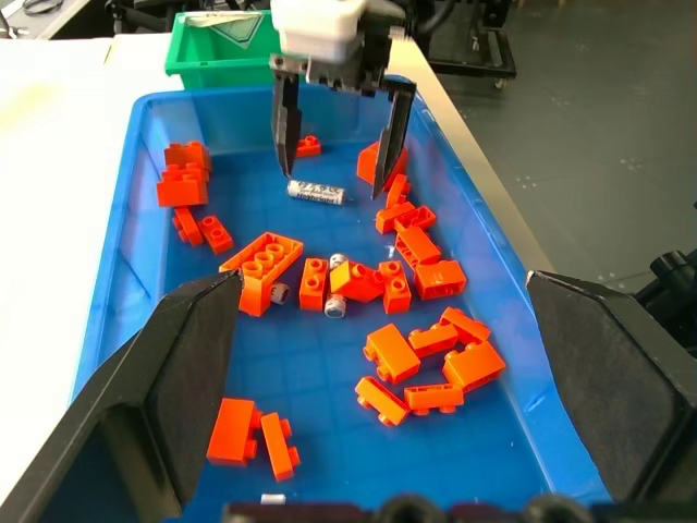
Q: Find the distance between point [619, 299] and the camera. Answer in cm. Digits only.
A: 7.4
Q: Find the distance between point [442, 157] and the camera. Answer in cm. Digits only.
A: 30.1
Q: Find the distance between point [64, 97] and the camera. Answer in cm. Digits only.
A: 46.0
